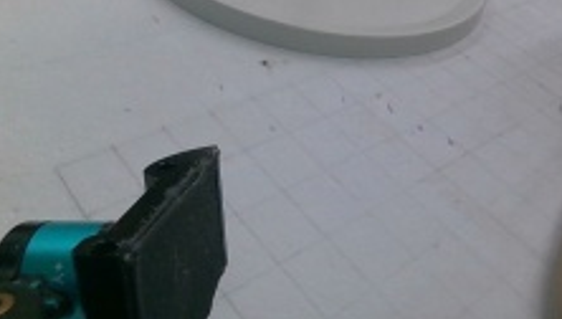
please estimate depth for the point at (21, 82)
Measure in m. 0.22 m
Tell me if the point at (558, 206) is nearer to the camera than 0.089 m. no
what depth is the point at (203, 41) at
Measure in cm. 26 cm
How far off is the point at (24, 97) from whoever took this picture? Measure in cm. 22 cm
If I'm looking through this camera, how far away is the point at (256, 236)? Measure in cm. 18 cm
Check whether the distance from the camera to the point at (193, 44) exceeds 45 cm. no
